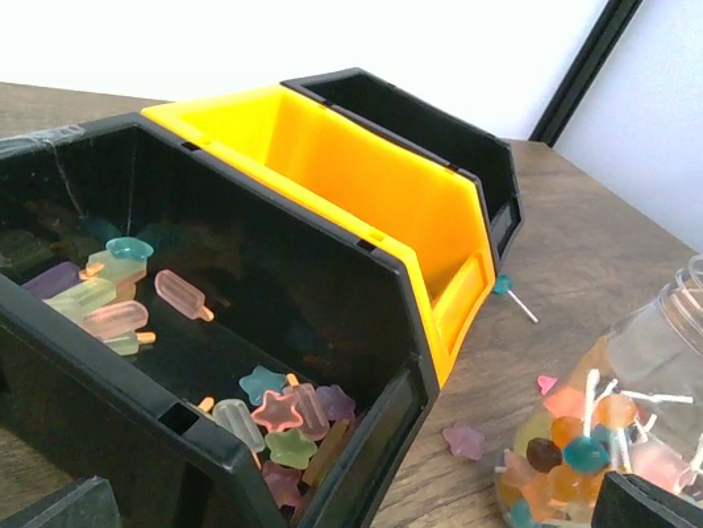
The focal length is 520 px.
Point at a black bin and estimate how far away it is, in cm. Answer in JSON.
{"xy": [292, 279], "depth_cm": 22.6}
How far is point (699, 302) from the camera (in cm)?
15.8
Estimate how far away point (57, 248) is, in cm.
21.8
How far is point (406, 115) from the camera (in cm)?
40.9
